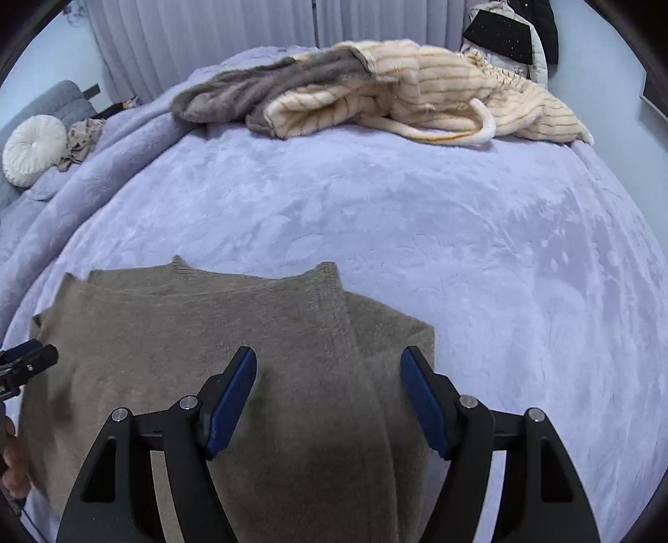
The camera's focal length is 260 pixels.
Need the camera-distance difference: the spot at [363, 163] minus the flat olive-brown sweater at [175, 334].
2.0in
From the camera, how far is the spot at [321, 239]?
7.1in
15in: is the spot at [407, 194] farther than that from the camera?
no
I'd like to know how much farther the spot at [431, 281] is than the spot at [305, 374] from where the camera is.
0.9in
Estimate the distance that separates the flat olive-brown sweater at [175, 334] and the spot at [363, 163].
8.2in
Please compute the straight-line distance between the spot at [432, 168] and the spot at [431, 281].
4.8in
Is the camera more than 5in away from the spot at [432, 168]?
yes
